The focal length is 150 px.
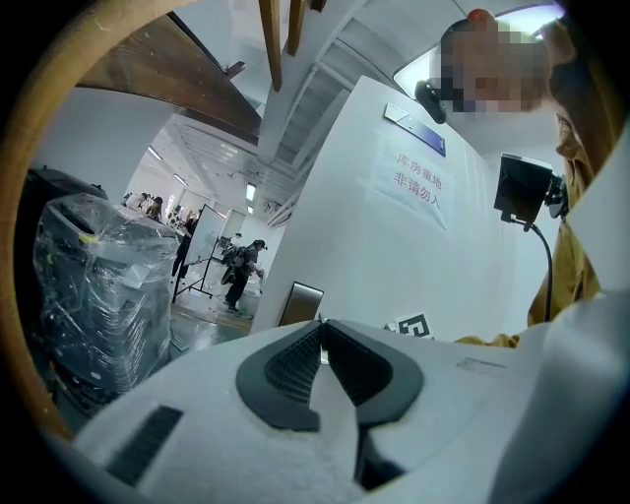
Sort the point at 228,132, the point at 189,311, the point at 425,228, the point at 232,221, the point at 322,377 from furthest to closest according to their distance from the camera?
1. the point at 232,221
2. the point at 189,311
3. the point at 228,132
4. the point at 425,228
5. the point at 322,377

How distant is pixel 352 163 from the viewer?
0.347 m

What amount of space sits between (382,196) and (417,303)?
12.12 inches

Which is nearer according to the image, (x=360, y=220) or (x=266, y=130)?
(x=360, y=220)

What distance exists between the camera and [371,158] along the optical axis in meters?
0.355

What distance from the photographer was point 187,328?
1383 millimetres

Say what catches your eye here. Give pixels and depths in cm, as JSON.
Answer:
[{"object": "lock plate", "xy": [300, 302], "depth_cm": 30.4}]

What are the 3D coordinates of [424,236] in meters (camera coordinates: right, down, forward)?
(0.302, -0.035, 0.363)

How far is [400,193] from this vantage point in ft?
1.179

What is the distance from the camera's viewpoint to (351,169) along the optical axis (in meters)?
0.346

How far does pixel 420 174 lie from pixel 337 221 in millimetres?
322

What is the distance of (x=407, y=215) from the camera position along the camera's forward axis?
0.359m

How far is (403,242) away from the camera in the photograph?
353 mm

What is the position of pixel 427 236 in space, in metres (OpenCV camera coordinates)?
(0.314, -0.036, 0.365)

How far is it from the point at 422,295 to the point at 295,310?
0.345 meters

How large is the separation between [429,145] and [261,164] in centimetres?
208.8

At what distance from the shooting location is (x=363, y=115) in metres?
0.362

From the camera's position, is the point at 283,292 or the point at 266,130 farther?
the point at 266,130
